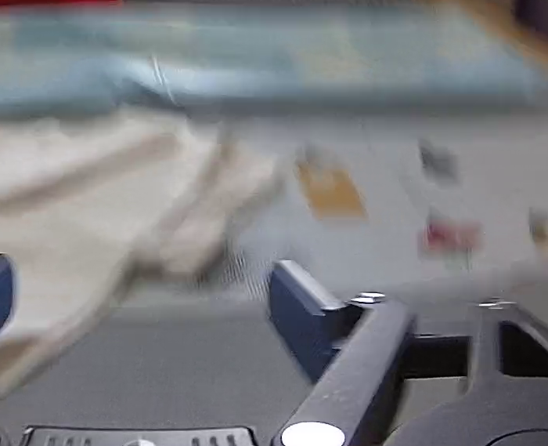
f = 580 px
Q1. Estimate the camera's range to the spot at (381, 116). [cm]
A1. 81.0 centimetres.

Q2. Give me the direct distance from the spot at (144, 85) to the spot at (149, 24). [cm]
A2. 19.0 centimetres.

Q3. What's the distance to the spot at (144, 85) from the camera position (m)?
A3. 0.756 metres.

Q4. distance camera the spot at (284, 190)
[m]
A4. 0.626 metres.

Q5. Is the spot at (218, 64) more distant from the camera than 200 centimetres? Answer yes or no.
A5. No.

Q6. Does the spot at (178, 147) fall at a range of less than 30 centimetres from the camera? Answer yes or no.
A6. No.

